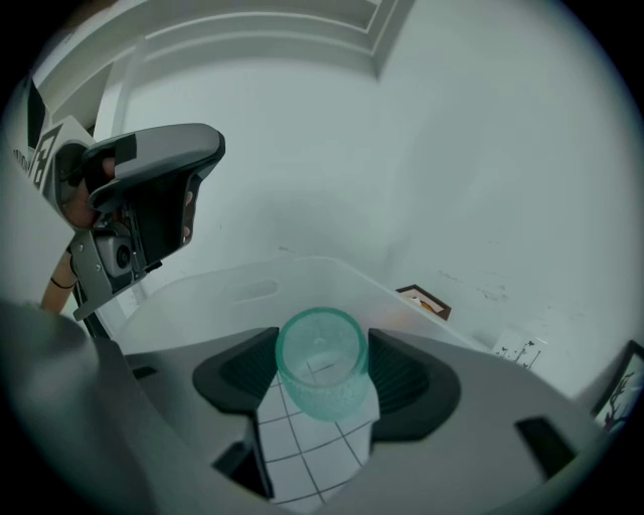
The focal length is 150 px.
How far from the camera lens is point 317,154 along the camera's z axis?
408 millimetres

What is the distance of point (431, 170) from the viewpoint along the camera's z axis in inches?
13.14

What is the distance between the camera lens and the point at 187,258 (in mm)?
361

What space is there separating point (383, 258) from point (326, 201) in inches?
13.03

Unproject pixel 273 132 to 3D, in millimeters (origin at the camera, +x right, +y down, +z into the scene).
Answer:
(-140, -346, 345)

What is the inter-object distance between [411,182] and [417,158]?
76mm

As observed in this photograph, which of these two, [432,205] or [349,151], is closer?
[432,205]

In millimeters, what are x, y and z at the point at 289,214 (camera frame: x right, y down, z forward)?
(-100, -121, 436)

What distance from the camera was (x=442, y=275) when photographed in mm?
364

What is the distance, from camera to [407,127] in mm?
351

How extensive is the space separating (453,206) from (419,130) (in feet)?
0.804

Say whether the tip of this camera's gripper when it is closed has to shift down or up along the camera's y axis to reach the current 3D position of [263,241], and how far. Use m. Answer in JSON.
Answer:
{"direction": "up", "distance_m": 0.094}

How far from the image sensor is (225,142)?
0.311 meters

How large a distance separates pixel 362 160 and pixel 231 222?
1.509ft

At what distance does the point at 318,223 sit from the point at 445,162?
401 mm

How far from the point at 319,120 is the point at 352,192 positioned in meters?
0.255

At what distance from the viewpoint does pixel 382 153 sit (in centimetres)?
47.1

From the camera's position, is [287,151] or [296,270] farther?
[287,151]

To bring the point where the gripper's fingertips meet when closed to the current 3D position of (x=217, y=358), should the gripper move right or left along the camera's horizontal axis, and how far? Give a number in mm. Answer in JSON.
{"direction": "left", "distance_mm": 35}

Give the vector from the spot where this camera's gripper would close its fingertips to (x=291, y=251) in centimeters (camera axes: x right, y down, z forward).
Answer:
(-9.4, -6.5, 36.6)

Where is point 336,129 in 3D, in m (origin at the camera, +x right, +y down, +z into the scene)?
(0.042, -0.400, 0.398)

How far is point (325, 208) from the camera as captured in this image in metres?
0.468

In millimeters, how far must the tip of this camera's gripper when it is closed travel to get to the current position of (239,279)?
158

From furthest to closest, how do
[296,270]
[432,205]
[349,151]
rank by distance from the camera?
[349,151]
[432,205]
[296,270]

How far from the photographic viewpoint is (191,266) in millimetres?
371

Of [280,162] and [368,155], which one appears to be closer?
[280,162]

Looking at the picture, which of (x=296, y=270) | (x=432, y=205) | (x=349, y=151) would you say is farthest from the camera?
(x=349, y=151)
